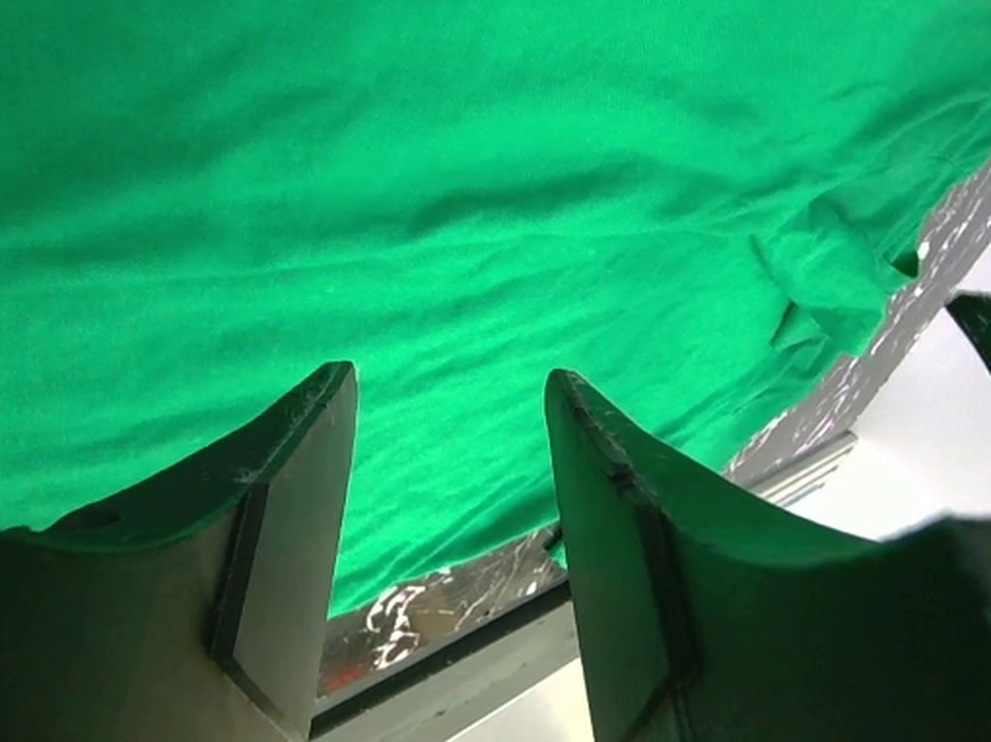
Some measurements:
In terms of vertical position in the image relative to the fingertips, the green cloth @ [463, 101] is further up.
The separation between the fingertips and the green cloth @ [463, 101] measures 8.1 cm.
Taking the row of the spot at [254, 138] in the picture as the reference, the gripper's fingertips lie below it.
